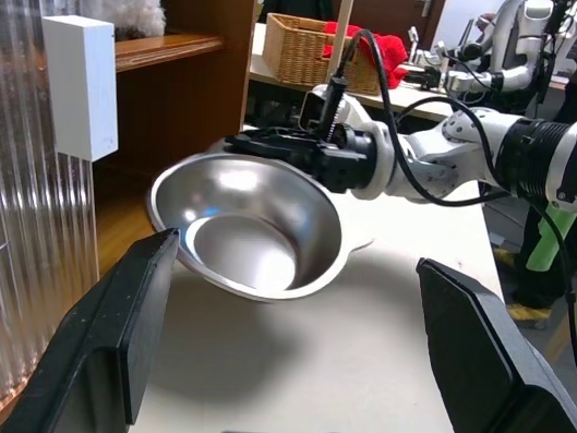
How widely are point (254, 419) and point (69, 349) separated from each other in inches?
8.69

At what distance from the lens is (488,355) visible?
7.9cm

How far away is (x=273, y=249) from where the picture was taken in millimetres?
323

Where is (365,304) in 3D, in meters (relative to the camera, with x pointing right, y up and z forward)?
(0.066, -0.076, 0.370)

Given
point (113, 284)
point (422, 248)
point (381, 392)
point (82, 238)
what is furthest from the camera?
point (422, 248)

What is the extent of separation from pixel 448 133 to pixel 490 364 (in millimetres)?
341

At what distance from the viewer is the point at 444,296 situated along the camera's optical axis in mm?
98

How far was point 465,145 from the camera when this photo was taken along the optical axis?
1.220ft

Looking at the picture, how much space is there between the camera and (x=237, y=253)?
1.006 ft

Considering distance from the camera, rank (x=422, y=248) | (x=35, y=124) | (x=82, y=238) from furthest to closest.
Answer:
(x=422, y=248) → (x=82, y=238) → (x=35, y=124)

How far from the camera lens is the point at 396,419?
27.7 centimetres

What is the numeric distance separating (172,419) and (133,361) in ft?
0.675

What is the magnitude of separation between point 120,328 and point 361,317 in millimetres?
306

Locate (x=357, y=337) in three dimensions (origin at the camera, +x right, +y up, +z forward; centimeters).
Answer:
(5.3, -9.5, 33.6)

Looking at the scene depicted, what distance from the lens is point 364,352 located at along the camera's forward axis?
1.060ft

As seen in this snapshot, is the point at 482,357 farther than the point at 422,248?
No

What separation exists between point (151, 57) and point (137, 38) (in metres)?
0.042

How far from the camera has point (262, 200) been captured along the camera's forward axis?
339 mm

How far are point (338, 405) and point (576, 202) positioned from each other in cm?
22.8

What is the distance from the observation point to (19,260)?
192mm

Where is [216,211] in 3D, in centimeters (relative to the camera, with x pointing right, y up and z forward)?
(-5.5, 0.4, 32.6)

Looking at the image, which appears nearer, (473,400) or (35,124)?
(473,400)

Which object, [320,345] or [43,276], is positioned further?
[320,345]
